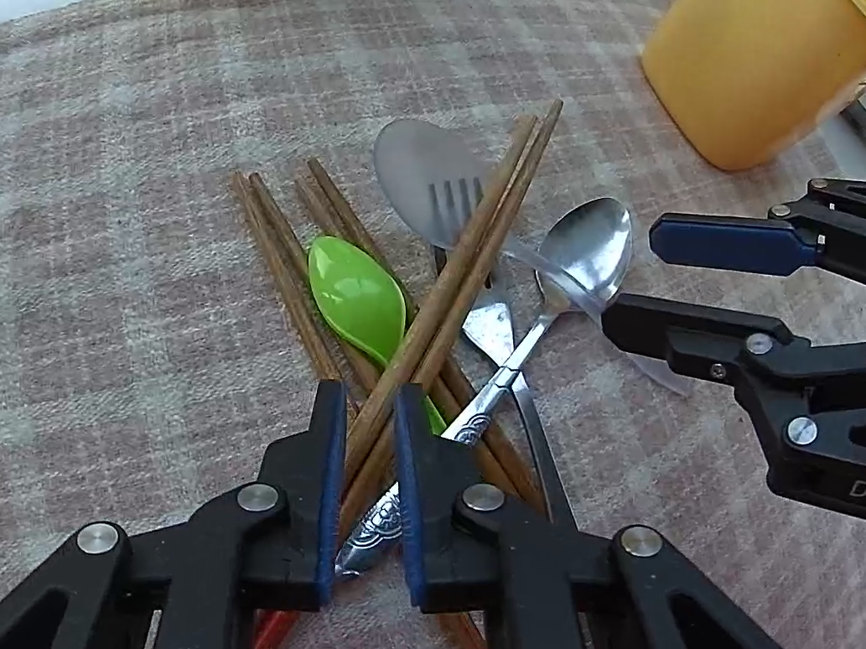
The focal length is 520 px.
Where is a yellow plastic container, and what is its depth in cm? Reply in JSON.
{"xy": [751, 53], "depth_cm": 17.9}
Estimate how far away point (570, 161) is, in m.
0.210
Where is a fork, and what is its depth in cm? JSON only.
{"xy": [490, 333], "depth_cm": 16.8}
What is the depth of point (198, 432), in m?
0.138
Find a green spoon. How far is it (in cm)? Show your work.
Pixel: (360, 299)
Endpoints: (329, 326), (382, 268)
Apparent span = sqrt((382 - 329)^2 + (326 - 268)^2) = 79 px
Real span: about 2.4 cm
Depth = focal length * real span / apparent span = 520 * 2.4 / 79 = 15.8 cm
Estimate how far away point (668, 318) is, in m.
0.121
